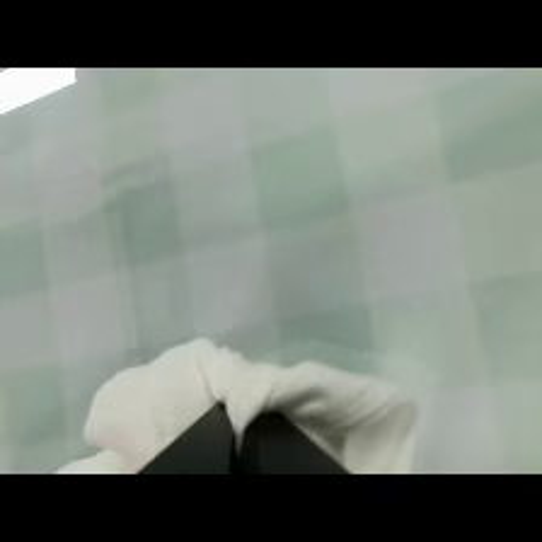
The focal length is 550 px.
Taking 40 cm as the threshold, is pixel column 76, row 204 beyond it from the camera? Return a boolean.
false

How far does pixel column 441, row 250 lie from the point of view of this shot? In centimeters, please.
21.4 cm or so.

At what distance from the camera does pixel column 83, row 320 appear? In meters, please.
0.273 m.

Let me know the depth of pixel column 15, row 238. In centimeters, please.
It's 29.0 cm away.

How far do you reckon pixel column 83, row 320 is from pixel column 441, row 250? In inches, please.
Estimated: 6.6 in.

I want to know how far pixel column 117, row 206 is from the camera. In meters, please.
It's about 0.270 m away.

